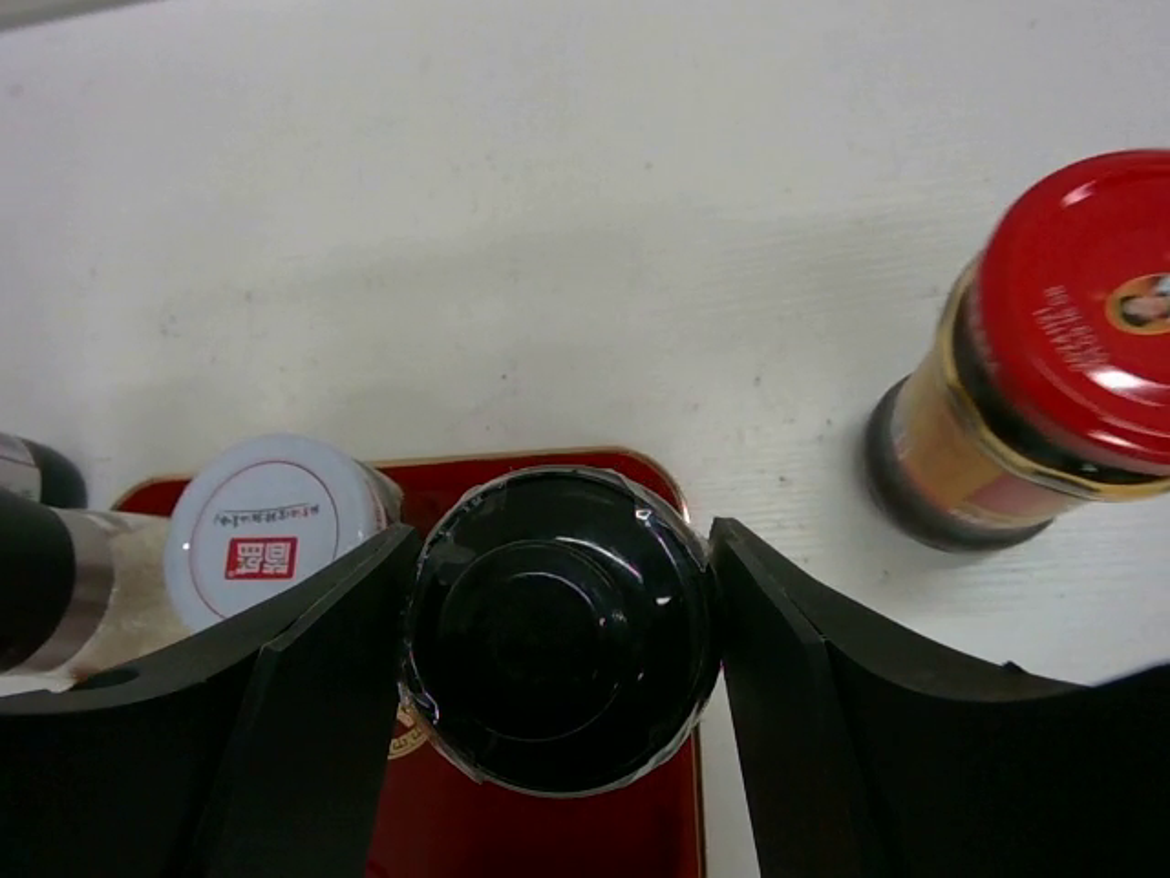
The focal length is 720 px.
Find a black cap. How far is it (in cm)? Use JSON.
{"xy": [562, 666], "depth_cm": 11.2}
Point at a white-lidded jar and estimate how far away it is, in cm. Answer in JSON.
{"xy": [282, 503], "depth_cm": 19.5}
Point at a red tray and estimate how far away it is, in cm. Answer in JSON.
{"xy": [445, 824], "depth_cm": 25.6}
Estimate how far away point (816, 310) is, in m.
0.29
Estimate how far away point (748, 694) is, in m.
0.12
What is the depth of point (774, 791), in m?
0.10
